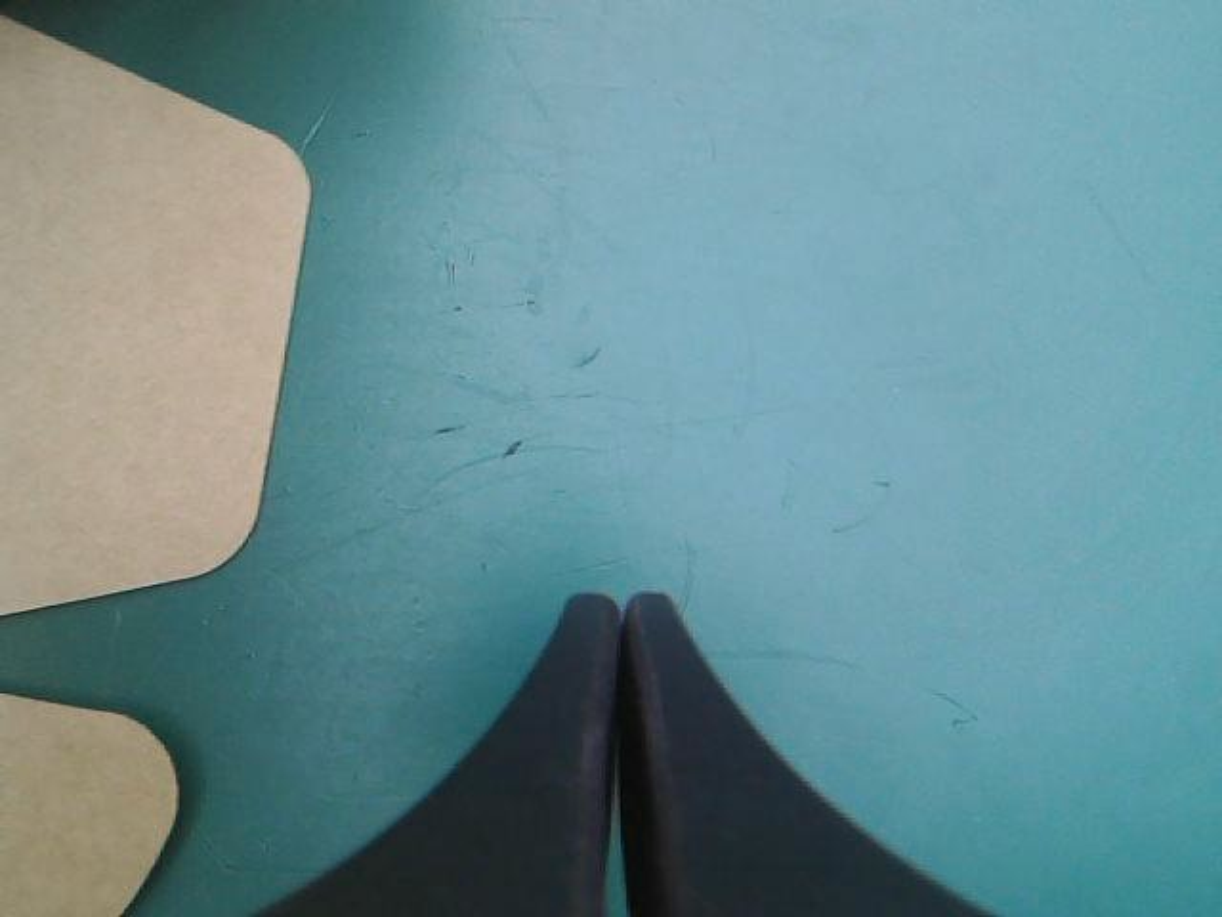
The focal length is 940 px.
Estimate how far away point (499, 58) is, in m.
0.280
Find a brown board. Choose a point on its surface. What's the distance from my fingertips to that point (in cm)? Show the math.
Where the fingertips would meet: at (619, 662), depth ≈ 12.2 cm
Brown board: at (155, 211), depth ≈ 26.4 cm
Ahead = object depth - fingertip depth = 26.4 - 12.2 = 14.2 cm
Right of the fingertips ≈ -12.7 cm
Down from the fingertips ≈ -8.9 cm
Straight-line distance = √(ahead² + right² + down²) = √(14.2² + (-12.7)² + (-8.9)²) = 21.0 cm
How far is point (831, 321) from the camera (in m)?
0.271
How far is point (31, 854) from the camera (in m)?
0.231
